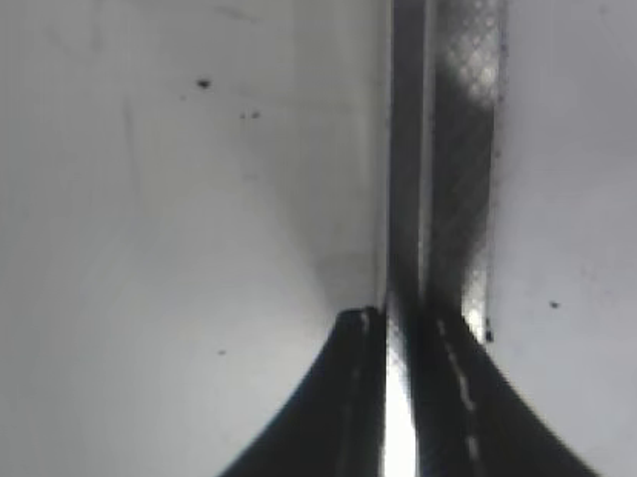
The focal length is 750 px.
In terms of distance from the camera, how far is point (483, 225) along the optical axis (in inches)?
4.45

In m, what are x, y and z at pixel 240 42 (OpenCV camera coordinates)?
(-0.011, -0.027, 0.104)

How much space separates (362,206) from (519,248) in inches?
0.98

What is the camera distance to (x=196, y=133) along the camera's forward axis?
0.110 metres

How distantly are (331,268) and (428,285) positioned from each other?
0.015 metres

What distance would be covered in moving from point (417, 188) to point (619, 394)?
51 millimetres

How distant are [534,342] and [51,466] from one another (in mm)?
84

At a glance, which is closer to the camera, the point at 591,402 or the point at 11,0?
the point at 11,0

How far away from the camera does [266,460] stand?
0.081 meters

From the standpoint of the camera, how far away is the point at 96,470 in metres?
0.137

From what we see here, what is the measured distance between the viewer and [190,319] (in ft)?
0.405

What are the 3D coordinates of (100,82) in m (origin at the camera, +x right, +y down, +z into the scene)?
(-0.030, -0.022, 0.107)

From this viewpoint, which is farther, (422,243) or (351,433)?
(422,243)

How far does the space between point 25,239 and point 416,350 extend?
6.2cm

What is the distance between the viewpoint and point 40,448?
0.136m

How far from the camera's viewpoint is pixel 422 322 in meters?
0.116

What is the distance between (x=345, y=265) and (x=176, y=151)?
0.031 m

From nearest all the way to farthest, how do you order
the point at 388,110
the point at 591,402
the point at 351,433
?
the point at 351,433
the point at 388,110
the point at 591,402

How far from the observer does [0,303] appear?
123mm

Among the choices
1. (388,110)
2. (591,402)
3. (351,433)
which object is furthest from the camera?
(591,402)

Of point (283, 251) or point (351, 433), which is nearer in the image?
point (351, 433)

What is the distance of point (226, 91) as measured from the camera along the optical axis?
107 millimetres

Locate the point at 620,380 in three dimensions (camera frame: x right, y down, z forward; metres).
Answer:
(0.050, 0.023, 0.125)
